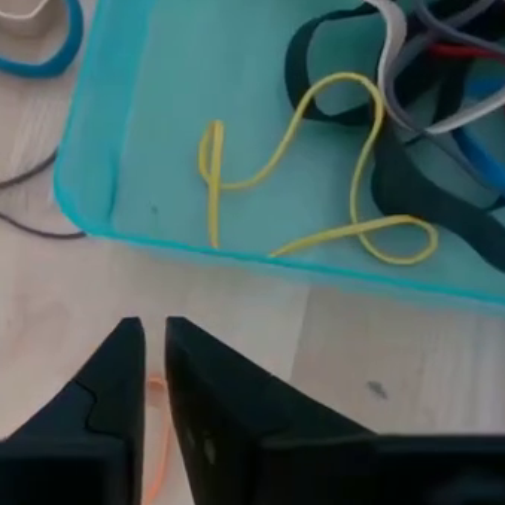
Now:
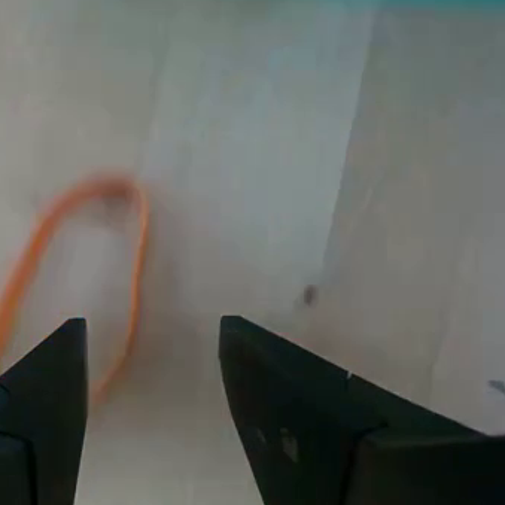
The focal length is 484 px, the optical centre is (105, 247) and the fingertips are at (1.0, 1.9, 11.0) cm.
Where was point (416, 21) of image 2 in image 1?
[331, 296]
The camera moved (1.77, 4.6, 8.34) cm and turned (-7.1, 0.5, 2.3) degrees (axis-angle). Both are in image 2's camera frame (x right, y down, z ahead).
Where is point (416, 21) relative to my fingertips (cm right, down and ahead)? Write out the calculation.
Same point in image 1: (331, 296)
Lens distortion: small
With the camera's turn undone = (331, 296) rotated by (7.1, -0.5, -2.3) degrees = (326, 227)
Shift in y = 227 - 21 = 206 px
Pixels from centre = 227 - 247 = -20 px
Depth = (focal length · move down - pixels from centre · move ahead) / shift = (484 · 4.6 - (-20) · 8.34) / 206 = (2226.4 - (-166.8)) / 206 = 2393.2 / 206 = 11.6 cm
Right of the camera = (x - centre x) · depth / focal length = (416 - 105) · 11.6 / 484 = 7.5 cm
Down from the camera = (y - centre y) · depth / focal length = (21 - 247) · 11.6 / 484 = -5.4 cm
From the fingertips = (right, down, depth) - fingertips = (7.5, -5.4, 11.6) - (1.0, 1.9, 11.0) = (6.5, -7.3, 0.6) cm
Would closing now pinch that exact spot? no
